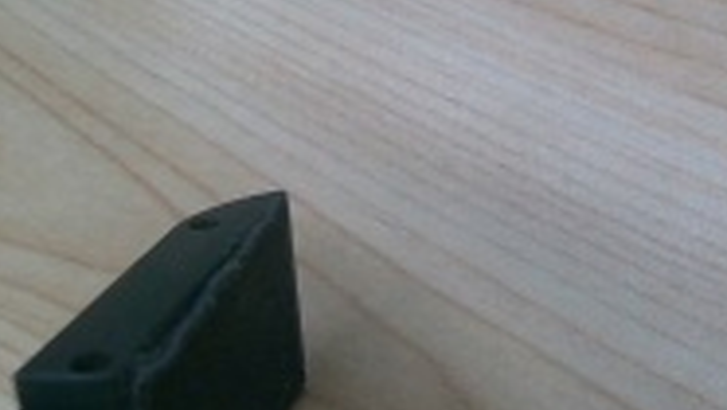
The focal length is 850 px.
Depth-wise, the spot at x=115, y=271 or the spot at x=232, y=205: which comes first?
spot at x=232, y=205

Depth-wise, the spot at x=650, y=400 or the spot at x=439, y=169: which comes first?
spot at x=650, y=400

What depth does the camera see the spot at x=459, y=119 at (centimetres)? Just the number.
12.1

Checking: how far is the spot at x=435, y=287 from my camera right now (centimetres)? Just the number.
11.0

